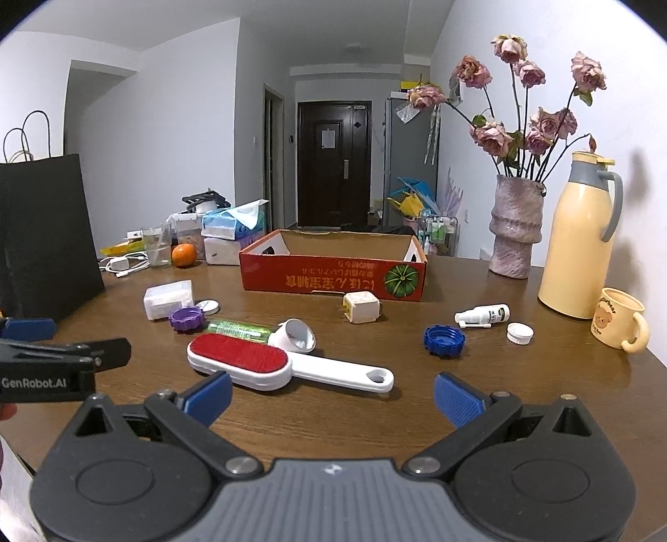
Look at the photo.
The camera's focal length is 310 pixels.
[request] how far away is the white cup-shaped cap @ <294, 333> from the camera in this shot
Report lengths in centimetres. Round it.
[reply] About 36 cm from the camera.
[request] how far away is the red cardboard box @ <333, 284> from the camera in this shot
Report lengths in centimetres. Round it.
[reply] About 53 cm from the camera.
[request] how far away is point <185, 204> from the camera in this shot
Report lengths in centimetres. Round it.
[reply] About 286 cm from the camera.
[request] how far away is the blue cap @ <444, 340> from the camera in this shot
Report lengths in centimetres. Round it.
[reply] About 37 cm from the camera.
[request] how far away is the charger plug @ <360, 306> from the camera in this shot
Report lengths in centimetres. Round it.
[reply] About 44 cm from the camera.
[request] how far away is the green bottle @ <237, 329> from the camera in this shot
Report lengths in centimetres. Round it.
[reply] About 37 cm from the camera.
